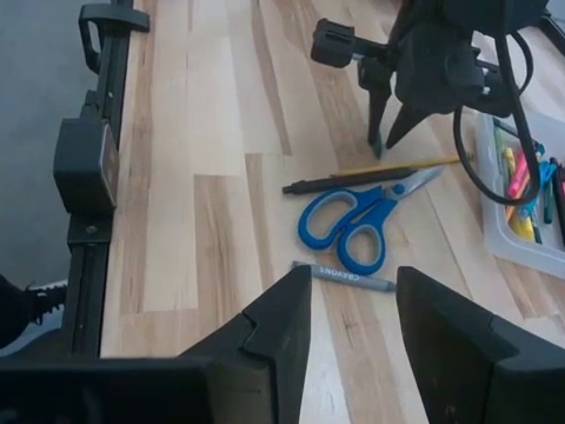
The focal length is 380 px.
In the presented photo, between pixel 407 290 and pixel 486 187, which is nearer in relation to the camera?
pixel 407 290

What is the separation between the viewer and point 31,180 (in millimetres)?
1222

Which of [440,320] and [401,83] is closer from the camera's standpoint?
[440,320]

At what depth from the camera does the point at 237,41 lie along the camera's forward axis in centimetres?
43.3

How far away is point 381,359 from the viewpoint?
0.853ft

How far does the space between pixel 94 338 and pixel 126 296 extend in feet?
0.097

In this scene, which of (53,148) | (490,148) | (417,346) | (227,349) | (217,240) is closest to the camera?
(227,349)

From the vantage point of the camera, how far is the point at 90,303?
0.792ft

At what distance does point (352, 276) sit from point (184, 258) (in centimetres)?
12.3

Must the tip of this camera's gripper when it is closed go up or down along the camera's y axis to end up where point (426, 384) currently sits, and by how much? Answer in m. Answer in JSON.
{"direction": "down", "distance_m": 0.019}

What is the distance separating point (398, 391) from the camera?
0.821ft

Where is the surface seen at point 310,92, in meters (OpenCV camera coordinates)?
(0.031, -0.129, 0.412)

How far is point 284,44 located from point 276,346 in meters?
0.449

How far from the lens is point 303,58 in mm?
445

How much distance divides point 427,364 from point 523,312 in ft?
0.968

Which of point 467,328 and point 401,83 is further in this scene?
point 401,83

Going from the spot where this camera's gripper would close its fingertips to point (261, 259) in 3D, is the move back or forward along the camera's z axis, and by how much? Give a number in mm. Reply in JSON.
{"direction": "forward", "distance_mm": 177}

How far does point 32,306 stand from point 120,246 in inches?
30.64

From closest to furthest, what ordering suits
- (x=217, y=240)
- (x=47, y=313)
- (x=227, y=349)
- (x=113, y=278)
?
(x=227, y=349) < (x=113, y=278) < (x=217, y=240) < (x=47, y=313)

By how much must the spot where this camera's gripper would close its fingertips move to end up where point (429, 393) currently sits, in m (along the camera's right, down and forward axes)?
(0.011, 0.021, -0.027)

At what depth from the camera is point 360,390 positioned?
0.246 metres

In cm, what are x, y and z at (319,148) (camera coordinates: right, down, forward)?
(3.6, -6.0, 36.5)

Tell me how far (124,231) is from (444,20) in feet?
0.916

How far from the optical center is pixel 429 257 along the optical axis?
322mm

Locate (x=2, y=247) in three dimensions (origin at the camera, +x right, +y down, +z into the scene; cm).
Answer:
(-74.4, 9.6, 108.9)

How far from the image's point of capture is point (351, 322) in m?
0.271

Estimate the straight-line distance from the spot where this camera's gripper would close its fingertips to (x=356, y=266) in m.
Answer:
0.186
